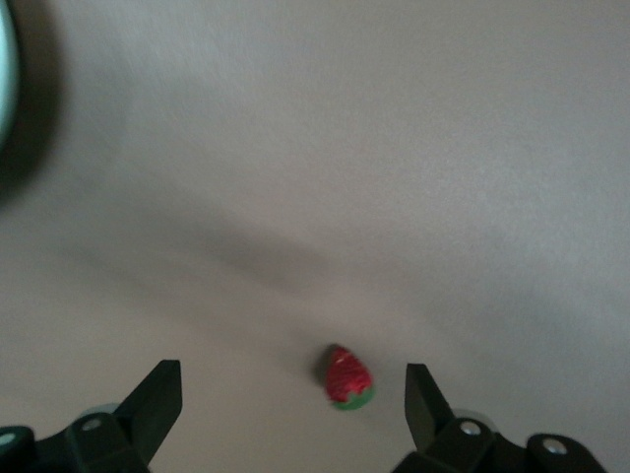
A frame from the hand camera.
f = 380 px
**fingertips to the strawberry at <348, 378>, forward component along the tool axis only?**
3 in

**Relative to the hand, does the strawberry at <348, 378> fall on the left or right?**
right

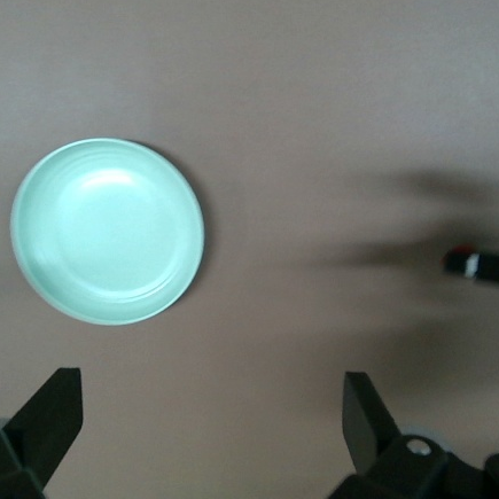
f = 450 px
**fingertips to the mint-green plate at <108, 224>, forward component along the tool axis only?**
13 in

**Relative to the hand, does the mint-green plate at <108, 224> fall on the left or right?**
left

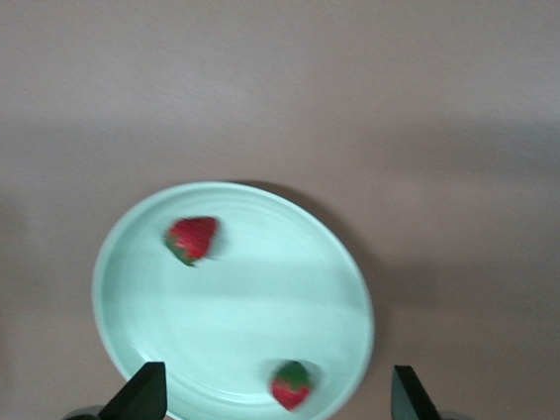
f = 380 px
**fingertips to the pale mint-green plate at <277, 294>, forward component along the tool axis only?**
5 in

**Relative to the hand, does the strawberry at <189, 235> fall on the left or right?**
left

